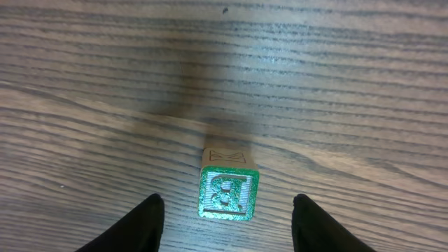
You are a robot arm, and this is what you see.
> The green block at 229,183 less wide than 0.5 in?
no
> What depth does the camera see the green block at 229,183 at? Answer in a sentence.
The green block at 229,183 appears at a camera distance of 115 mm.
